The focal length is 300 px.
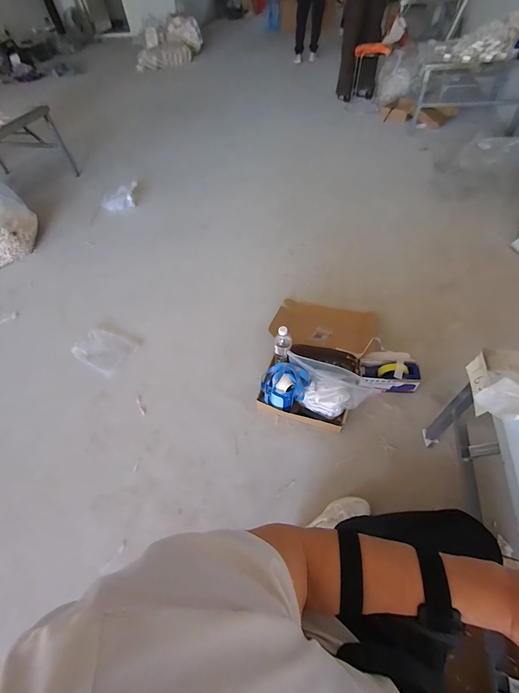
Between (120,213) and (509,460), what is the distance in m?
2.236

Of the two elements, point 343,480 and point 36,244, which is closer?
point 343,480

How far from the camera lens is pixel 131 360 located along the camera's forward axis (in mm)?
1279

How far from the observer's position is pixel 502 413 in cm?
59.1

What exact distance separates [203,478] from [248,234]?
1298mm

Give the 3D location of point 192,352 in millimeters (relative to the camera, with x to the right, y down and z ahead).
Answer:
(-290, 26, 1310)

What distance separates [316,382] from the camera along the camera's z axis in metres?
1.020

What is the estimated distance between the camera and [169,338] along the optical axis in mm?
1388

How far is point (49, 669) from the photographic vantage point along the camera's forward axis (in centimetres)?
11.4

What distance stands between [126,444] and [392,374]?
96.9 cm

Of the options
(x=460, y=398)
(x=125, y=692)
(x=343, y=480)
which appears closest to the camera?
(x=125, y=692)

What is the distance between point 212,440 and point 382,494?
0.572 m

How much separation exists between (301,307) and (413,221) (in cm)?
93.0

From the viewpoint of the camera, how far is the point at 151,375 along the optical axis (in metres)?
1.228

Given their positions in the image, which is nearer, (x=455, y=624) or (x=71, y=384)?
(x=455, y=624)

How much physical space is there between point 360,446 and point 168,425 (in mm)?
680

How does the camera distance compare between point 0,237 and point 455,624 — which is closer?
point 455,624

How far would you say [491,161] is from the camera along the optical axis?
1.954 meters

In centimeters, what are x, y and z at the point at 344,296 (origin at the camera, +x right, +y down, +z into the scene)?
(43.2, -25.2, 153.1)

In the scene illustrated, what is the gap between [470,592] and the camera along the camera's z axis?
0.911 ft

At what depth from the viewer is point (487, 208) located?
1.645 m

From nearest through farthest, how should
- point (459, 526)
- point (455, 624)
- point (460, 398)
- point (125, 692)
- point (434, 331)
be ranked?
point (125, 692), point (455, 624), point (459, 526), point (460, 398), point (434, 331)

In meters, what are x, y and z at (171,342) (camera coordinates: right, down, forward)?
(-0.397, -0.018, 1.359)
